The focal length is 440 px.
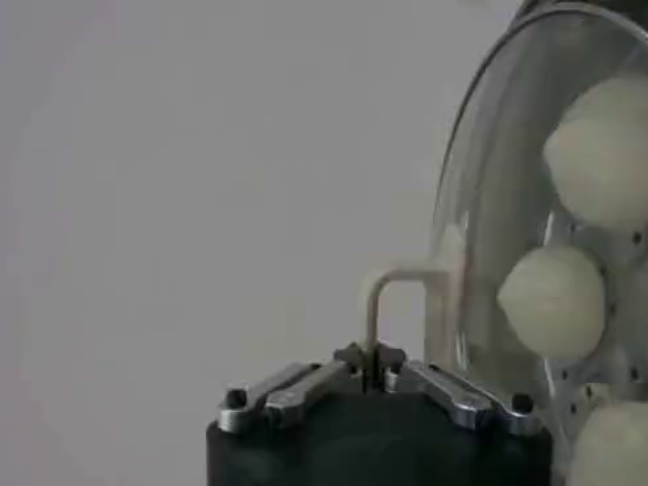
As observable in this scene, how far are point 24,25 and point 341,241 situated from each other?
0.459m

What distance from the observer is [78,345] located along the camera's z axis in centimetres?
55.8

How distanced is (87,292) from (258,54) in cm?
36.0

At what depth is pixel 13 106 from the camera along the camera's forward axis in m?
0.548

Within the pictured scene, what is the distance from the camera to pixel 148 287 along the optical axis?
553mm

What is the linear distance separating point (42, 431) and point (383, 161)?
544 millimetres

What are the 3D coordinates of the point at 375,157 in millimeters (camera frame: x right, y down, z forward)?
(64, -105, 540)

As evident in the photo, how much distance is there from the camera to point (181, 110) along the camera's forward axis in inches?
21.34

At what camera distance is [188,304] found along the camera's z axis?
553 mm

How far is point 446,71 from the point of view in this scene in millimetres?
531

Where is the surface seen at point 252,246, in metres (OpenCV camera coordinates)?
(-0.088, 0.004, 0.549)

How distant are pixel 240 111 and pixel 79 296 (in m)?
0.303

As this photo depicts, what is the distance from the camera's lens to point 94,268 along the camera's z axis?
55.3cm

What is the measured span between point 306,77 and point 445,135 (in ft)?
0.606

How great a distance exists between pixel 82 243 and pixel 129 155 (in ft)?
0.406

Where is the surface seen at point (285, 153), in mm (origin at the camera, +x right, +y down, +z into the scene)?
(-46, -110, 543)

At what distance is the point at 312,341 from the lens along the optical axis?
55.0cm

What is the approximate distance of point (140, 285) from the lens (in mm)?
553
